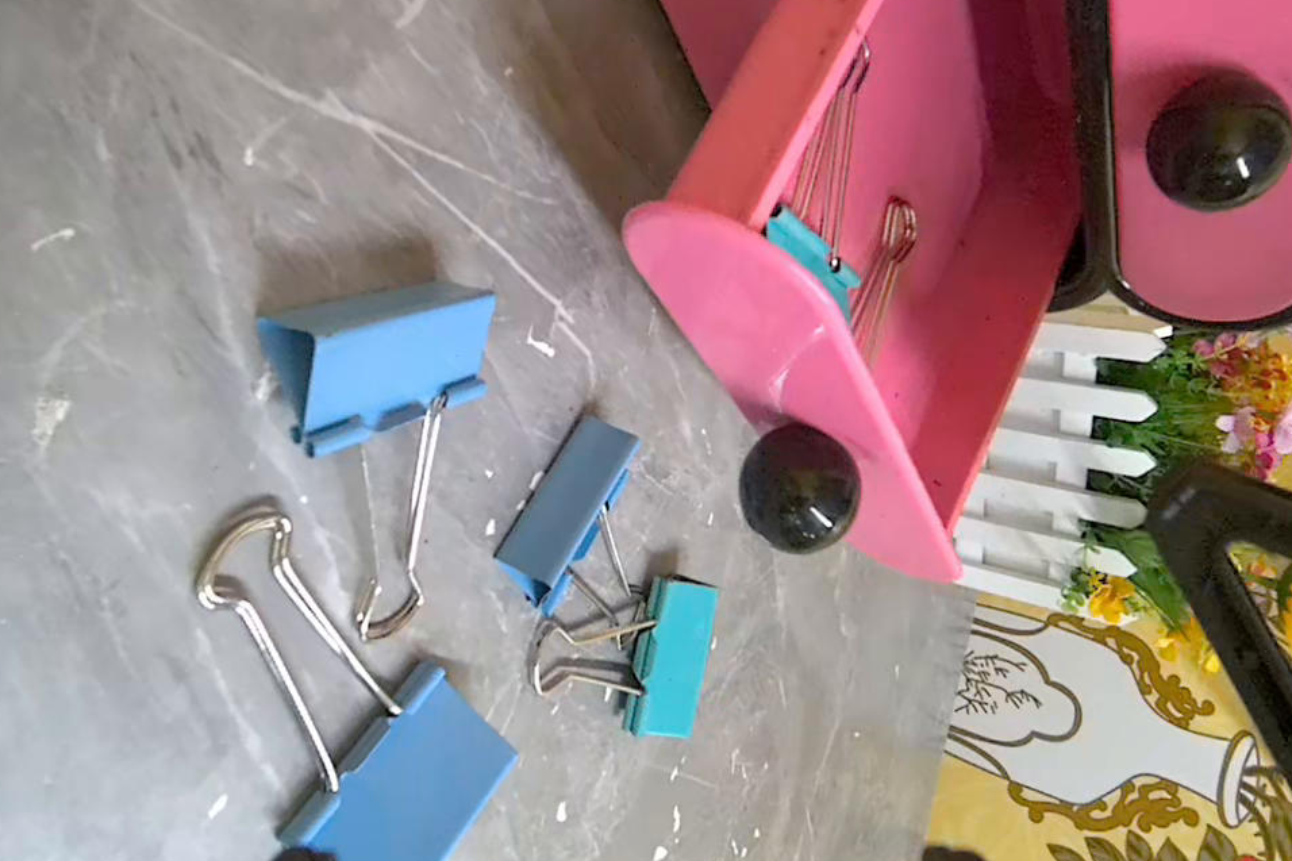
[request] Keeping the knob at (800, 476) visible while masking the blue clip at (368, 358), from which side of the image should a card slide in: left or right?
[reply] Left
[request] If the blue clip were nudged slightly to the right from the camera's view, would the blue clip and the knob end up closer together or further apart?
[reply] Closer together
